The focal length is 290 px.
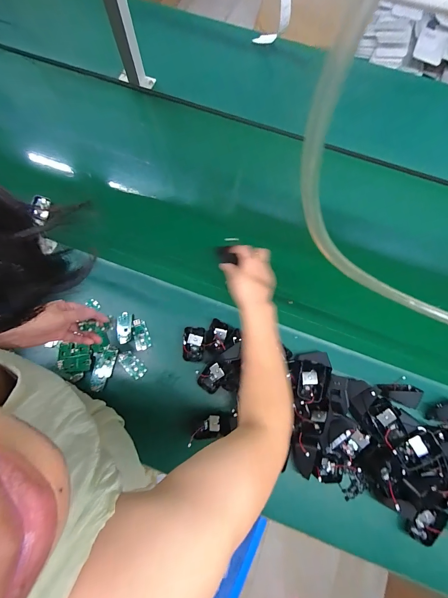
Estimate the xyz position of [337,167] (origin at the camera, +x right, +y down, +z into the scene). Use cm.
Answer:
(30.8, -35.6, 77.5)

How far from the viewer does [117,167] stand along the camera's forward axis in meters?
0.76

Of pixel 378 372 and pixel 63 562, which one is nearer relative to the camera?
pixel 63 562

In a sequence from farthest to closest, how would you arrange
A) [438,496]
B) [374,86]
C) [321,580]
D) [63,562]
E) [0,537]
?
[321,580] → [374,86] → [438,496] → [63,562] → [0,537]

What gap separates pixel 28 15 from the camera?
0.88 m

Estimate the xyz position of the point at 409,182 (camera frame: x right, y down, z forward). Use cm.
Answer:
(49.9, -31.3, 76.5)

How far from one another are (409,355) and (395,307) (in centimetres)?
12.1

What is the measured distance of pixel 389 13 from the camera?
149.8 cm

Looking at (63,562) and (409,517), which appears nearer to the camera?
(63,562)

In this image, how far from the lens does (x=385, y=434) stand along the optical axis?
1.685 ft

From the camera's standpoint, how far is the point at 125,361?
589 mm

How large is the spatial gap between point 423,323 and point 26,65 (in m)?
1.33

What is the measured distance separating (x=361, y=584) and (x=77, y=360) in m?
1.43

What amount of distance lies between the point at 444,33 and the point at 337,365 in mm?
2091

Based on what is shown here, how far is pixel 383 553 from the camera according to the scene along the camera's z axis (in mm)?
503

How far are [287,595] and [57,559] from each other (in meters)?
1.47

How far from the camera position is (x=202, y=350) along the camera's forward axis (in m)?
0.59

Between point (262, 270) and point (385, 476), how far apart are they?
1.395 feet

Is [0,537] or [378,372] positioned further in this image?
[378,372]

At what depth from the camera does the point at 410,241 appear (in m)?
0.80

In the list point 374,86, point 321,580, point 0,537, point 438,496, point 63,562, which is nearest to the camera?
point 0,537

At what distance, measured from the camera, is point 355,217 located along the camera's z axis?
0.83 m

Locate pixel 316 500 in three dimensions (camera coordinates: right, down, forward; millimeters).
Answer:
(177, 384, 545)
